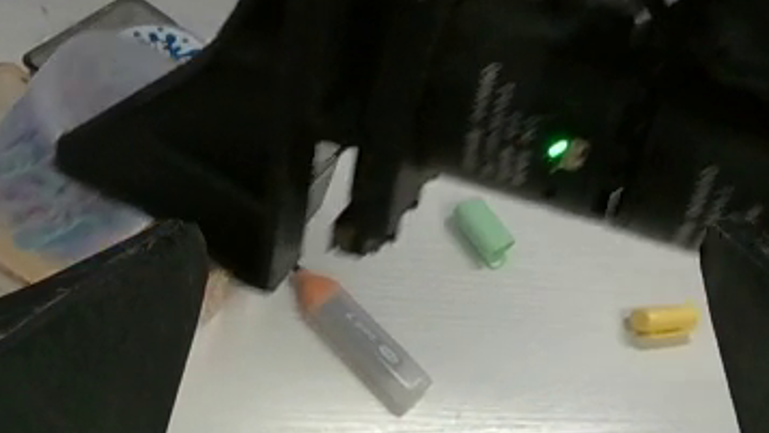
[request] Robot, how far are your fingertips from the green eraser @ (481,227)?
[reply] 14.8 inches
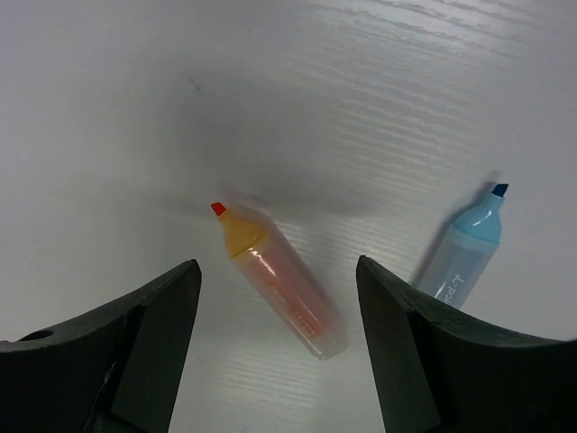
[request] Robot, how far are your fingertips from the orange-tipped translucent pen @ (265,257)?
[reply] 0.9 inches
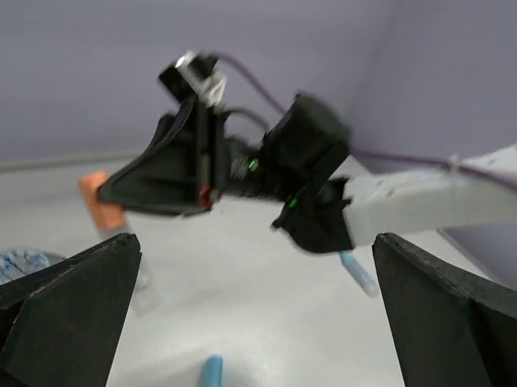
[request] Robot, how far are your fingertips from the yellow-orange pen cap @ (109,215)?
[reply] 7.5 inches
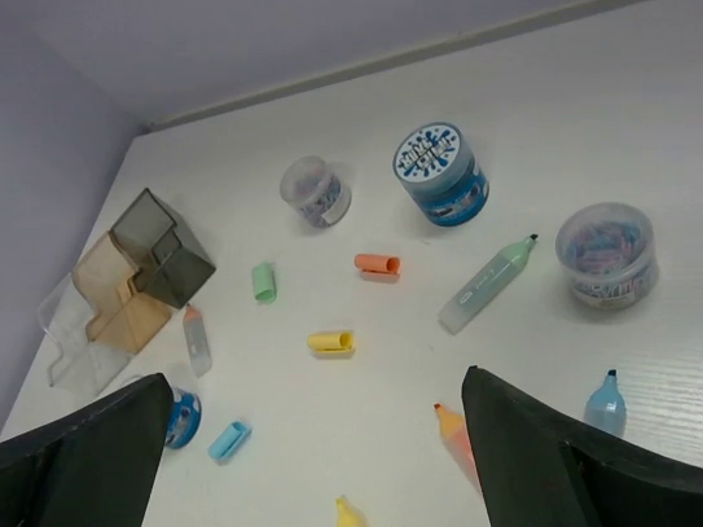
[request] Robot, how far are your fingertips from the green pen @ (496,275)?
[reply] 12.0 inches
